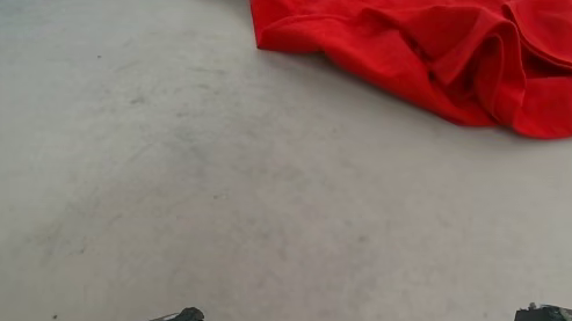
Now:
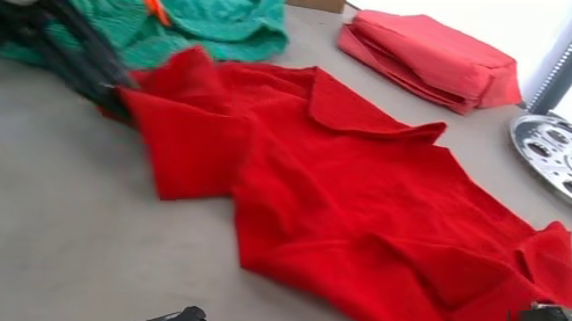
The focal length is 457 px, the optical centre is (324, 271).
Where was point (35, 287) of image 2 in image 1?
[109, 66]
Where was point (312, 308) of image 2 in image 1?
[313, 68]
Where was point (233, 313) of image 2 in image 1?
[249, 74]
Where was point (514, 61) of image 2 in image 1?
out of view
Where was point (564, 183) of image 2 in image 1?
out of view
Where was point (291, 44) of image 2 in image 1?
out of view
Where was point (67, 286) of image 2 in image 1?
[130, 64]
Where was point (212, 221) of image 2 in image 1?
[234, 18]
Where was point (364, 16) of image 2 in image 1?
out of view
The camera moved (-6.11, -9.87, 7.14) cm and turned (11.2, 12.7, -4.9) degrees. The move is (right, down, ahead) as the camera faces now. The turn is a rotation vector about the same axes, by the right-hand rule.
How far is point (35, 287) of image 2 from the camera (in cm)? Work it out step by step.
Match in image 1: (109, 66)
Lens distortion: small
With the camera's turn undone = (109, 66) rotated by (-11.2, -12.7, 4.9) degrees = (8, 124)
Disparity in y = 124 - 287 = -163 px
Pixels from centre = 124 - 271 = -147 px
Depth = (focal length × move down - pixels from centre × move ahead) / disparity = (457 × (-9.87) - (-147) × 7.14) / (-163) = (-4510.59 - (-1049.58)) / (-163) = -3461.01 / (-163) = 21.2 cm
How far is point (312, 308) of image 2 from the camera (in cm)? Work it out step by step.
Match in image 1: (313, 68)
Lens distortion: small
With the camera's turn undone = (313, 68) rotated by (-11.2, -12.7, 4.9) degrees = (227, 160)
Disparity in y = 160 - 308 = -148 px
Pixels from centre = 160 - 271 = -111 px
Depth = (focal length × move down - pixels from centre × move ahead) / disparity = (457 × (-9.87) - (-111) × 7.14) / (-148) = (-4510.59 - (-792.54)) / (-148) = -3718.05 / (-148) = 25.1 cm
